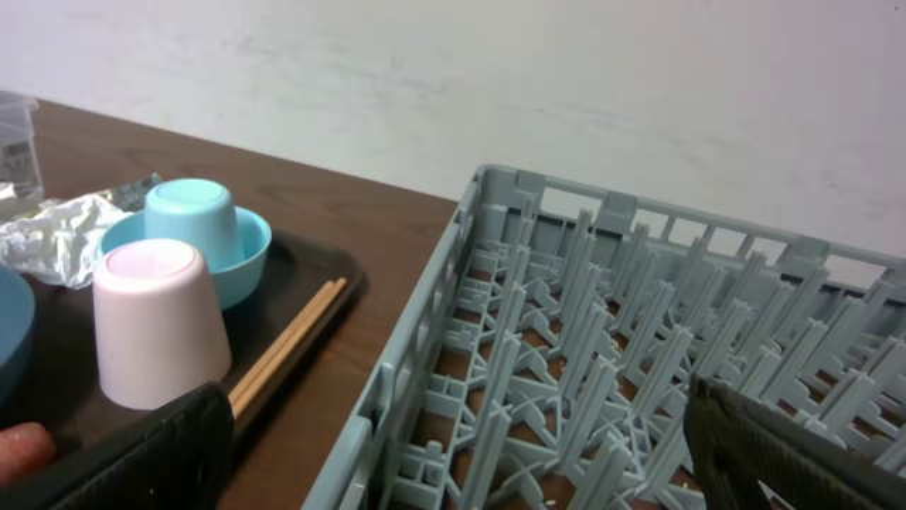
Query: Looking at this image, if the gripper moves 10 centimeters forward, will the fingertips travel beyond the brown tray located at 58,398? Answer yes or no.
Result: no
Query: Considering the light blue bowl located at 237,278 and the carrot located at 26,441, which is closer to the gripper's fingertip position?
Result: the carrot
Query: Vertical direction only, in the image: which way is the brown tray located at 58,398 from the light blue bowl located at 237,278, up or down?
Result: down
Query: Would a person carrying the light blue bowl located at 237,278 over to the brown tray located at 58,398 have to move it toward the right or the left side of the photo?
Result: left
